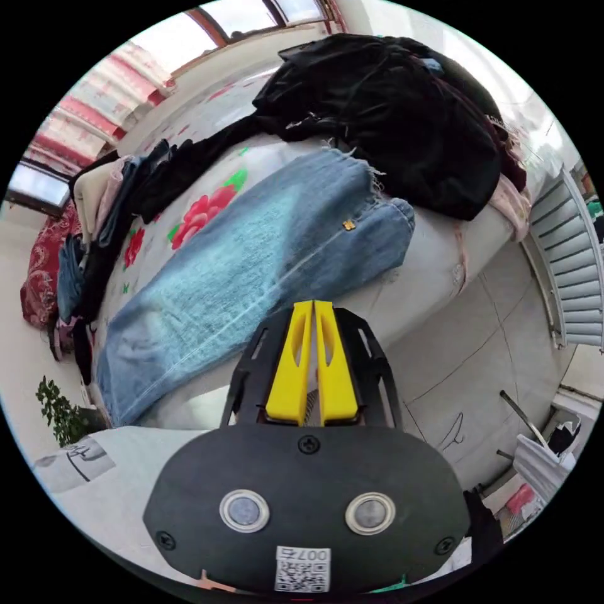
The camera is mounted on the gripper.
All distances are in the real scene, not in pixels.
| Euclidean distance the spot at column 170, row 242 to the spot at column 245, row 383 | 46.4 cm |
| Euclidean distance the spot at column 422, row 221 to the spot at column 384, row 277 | 11.6 cm |
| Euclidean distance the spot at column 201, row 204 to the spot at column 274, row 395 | 46.1 cm |
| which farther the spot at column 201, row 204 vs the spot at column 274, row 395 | the spot at column 201, row 204 |
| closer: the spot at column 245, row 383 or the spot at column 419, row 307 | the spot at column 245, row 383 |
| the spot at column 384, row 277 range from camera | 22.3 cm |
